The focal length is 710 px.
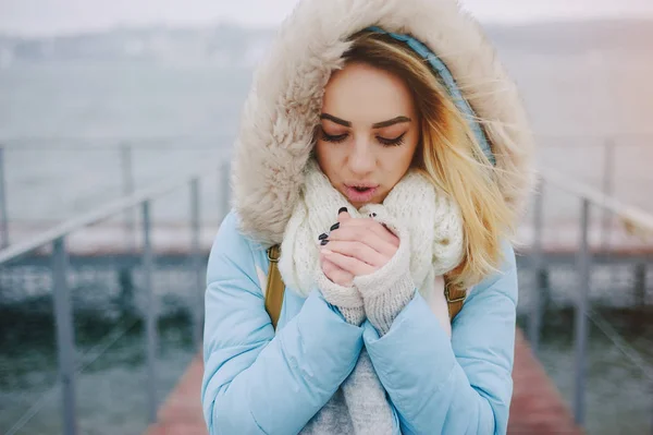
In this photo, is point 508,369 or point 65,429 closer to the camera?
point 508,369

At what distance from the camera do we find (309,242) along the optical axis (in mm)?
1110

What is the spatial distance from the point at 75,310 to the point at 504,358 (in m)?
6.20

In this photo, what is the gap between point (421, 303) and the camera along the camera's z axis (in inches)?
41.5

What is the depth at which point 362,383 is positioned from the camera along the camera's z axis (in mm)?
1069

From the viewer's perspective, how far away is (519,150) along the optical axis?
1.19 m

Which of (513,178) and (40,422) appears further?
(40,422)

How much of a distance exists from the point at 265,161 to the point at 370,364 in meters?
0.36

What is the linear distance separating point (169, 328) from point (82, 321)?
0.81 m

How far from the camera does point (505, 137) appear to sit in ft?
3.83

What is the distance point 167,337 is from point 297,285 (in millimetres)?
5742

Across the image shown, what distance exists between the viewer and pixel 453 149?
3.82 ft

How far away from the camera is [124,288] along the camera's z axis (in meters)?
6.88

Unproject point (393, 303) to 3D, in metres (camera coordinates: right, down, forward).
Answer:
(0.10, 0.13, 1.04)

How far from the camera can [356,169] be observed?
1.11 meters

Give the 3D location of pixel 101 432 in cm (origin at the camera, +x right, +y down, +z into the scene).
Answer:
(-152, 145, 482)

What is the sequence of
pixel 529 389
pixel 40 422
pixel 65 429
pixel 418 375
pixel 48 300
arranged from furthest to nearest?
pixel 48 300
pixel 40 422
pixel 529 389
pixel 65 429
pixel 418 375

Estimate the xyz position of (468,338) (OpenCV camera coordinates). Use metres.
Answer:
(0.23, 0.20, 1.15)

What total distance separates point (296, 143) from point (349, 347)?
1.07 feet

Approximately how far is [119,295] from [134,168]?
24.3 meters

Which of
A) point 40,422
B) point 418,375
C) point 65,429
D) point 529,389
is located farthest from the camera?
point 40,422

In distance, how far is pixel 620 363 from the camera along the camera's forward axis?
227 inches

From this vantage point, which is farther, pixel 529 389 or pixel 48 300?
pixel 48 300
